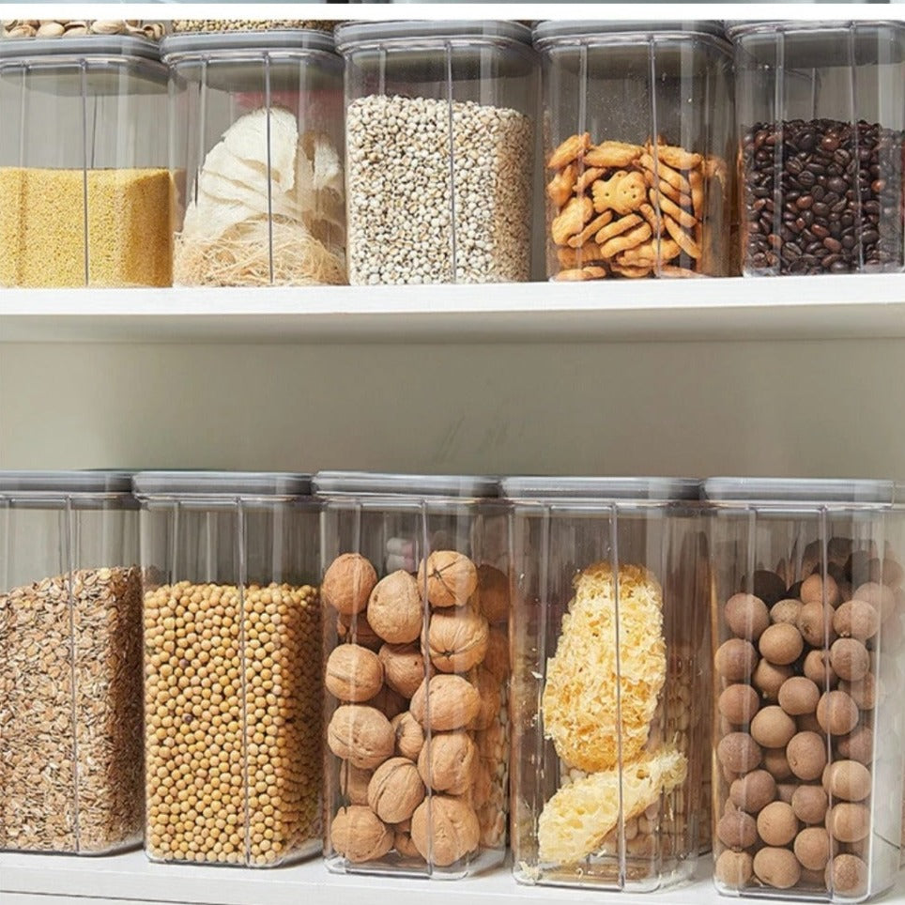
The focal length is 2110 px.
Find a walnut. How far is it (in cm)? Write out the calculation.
Position in the image: (444, 830)
Edge pixels: (424, 799), (463, 857)
Size in the image = √((463 - 424)² + (857 - 799)²) = 70 px
Actual size ≈ 3.6 cm
Distance = focal length × actual size / size in the image = 2110 × 3.6 / 70 = 108.5 cm
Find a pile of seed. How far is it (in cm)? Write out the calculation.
Position in the image: (232, 722)
Edge pixels: (232, 587), (232, 863)
Size in the image = 863 - 587 = 276 px
Actual size ≈ 14.6 cm
Distance = focal length × actual size / size in the image = 2110 × 14.6 / 276 = 111.6 cm
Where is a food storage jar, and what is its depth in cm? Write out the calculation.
Position in the image: (606, 680)
Edge pixels: (606, 480), (609, 888)
Size in the image = √((609 - 606)² + (888 - 480)²) = 408 px
Actual size ≈ 20.8 cm
Distance = focal length × actual size / size in the image = 2110 × 20.8 / 408 = 107.6 cm
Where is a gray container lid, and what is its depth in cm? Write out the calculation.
Position in the image: (427, 32)
Edge pixels: (335, 34), (530, 30)
Size in the image = √((530 - 335)² + (34 - 30)²) = 195 px
Actual size ≈ 10.2 cm
Distance = focal length × actual size / size in the image = 2110 × 10.2 / 195 = 110.4 cm
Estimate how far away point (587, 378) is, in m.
1.280
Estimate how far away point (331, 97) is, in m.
1.133
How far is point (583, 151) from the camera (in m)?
1.084
